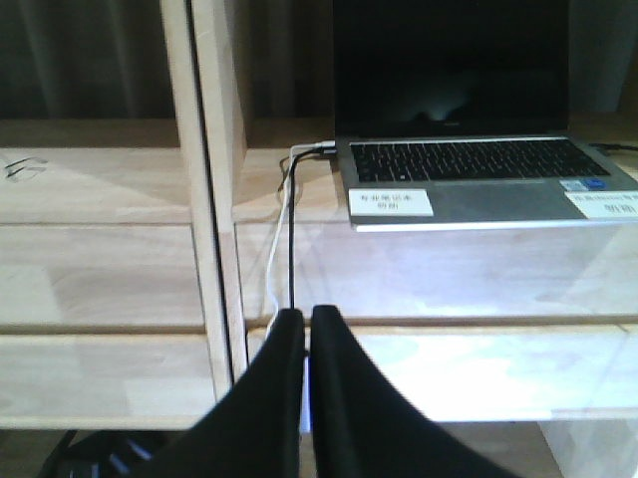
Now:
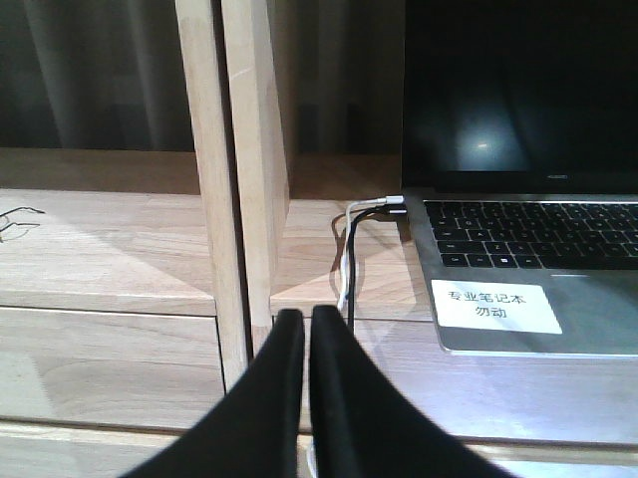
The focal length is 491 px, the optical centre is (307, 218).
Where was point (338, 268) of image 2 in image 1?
[282, 188]
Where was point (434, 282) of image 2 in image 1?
[350, 191]
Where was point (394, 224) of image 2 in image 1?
[327, 161]
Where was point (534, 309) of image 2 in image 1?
[417, 202]
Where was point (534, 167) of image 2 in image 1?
[435, 118]
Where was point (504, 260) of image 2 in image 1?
[403, 177]
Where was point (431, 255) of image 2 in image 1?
[351, 176]
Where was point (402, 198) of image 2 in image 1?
[333, 142]
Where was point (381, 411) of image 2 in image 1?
on the gripper
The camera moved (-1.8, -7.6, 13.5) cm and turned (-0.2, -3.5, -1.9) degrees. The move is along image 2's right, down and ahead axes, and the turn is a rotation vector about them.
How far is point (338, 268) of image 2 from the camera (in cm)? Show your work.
In image 1: (282, 188)
Lens distortion: small
With the camera's turn undone = (282, 188) rotated by (0.2, 3.5, 1.9) degrees = (313, 186)
Disparity in y = 186 - 268 = -82 px
Pixels from centre = 186 - 218 = -32 px
Depth = (focal length * move down - pixels from centre * move ahead) / disparity = (491 * (-7.6) - (-32) * 13.5) / (-82) = (-3731.6 - (-432)) / (-82) = -3299.6 / (-82) = 40.2 cm
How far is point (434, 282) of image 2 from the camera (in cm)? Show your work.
In image 1: (350, 191)
Lens distortion: small
With the camera's turn undone = (350, 191) rotated by (0.2, 3.5, 1.9) degrees = (381, 191)
Disparity in y = 191 - 282 = -91 px
Pixels from centre = 191 - 218 = -27 px
Depth = (focal length * move down - pixels from centre * move ahead) / disparity = (491 * (-7.6) - (-27) * 13.5) / (-91) = (-3731.6 - (-364.5)) / (-91) = -3367.1 / (-91) = 37.0 cm
